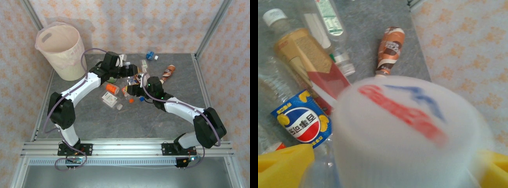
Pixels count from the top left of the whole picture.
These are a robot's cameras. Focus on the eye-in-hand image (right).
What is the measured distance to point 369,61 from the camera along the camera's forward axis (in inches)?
15.79

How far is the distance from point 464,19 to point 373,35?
0.35 metres

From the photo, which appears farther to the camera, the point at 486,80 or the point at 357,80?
the point at 486,80

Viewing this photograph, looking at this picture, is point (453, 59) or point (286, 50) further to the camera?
point (453, 59)

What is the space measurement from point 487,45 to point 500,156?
0.56 metres

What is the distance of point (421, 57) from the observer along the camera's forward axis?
58.5 cm

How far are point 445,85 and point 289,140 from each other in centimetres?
58.4

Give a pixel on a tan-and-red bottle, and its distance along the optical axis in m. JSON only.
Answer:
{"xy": [301, 58], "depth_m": 0.228}

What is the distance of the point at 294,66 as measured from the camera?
0.756ft

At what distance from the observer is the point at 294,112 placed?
209 mm

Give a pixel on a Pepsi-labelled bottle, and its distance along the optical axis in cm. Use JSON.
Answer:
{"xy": [301, 125], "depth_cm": 21.4}

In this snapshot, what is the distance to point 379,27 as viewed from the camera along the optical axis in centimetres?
45.7

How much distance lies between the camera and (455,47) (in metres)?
0.58

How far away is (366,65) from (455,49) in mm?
389

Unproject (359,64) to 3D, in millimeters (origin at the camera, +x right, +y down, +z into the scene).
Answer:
(-53, -73, 377)

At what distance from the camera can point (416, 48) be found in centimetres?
57.1

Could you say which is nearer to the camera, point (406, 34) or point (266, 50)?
point (266, 50)

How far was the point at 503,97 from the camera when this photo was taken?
508mm

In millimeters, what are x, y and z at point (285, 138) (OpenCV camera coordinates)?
(-154, 71, 244)
